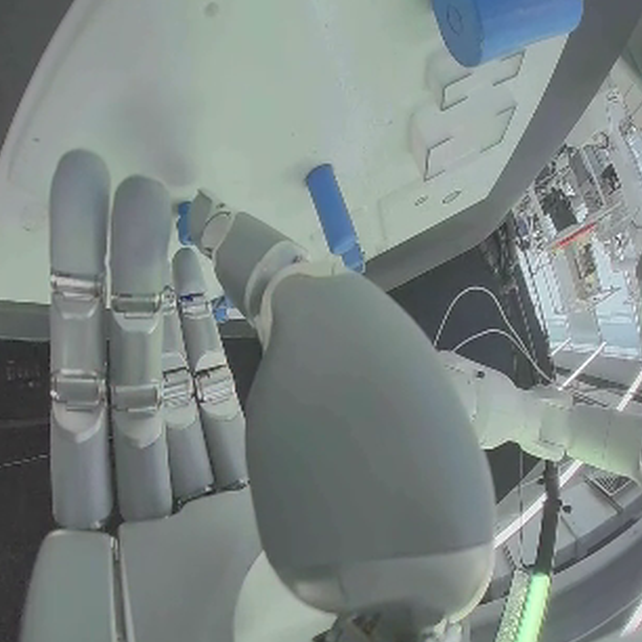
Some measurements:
Compute the depth of pixel (387, 173) in camera coordinates. Around 20.5 cm.
Is the camera closer to pixel (487, 257) than to pixel (223, 179)? Answer yes or no. no
For the log: distance between pixel (437, 313) and pixel (17, 452)? About 113.1 cm.
